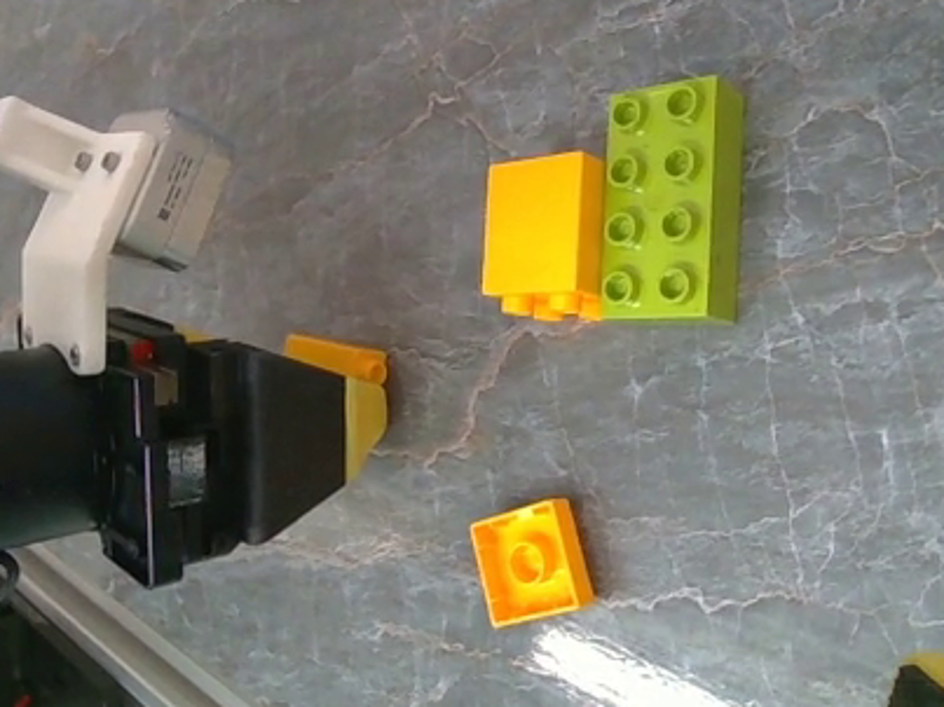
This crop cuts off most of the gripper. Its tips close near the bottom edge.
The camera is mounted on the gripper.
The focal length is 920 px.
<question>Where do I need to move, side to side and up and down, to be pointing at the lime green lego? Answer in a sentence.</question>
<answer>I'd say 64 mm to the right and 2 mm up.</answer>
<question>Along the tool's pointing axis, how far past the tip is the lime green lego? Tell me briefly.</question>
<answer>Around 161 mm to go.</answer>
